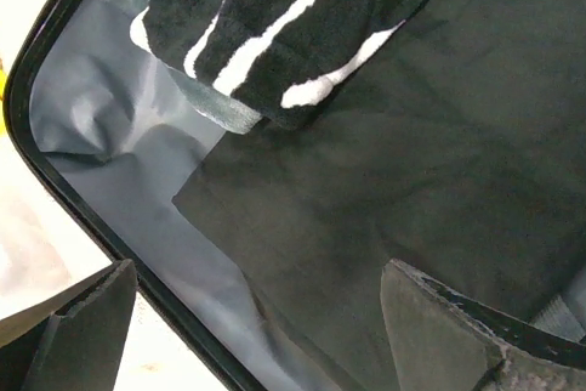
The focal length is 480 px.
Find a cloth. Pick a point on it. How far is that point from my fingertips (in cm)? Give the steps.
Where the fingertips would meet: at (256, 270), depth ≈ 14.9 cm
Cloth: at (474, 157), depth ≈ 25.3 cm
Forward = object depth − fingertip depth = 25.3 − 14.9 = 10.4 cm
Right of the fingertips ≈ 11.6 cm
Down from the fingertips ≈ -4.7 cm
Total distance = √(forward² + right² + down²) = √(10.4² + 11.6² + (-4.7)²) = 16.3 cm
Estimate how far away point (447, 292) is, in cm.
11.2
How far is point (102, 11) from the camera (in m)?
0.38
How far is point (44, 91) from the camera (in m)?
0.37
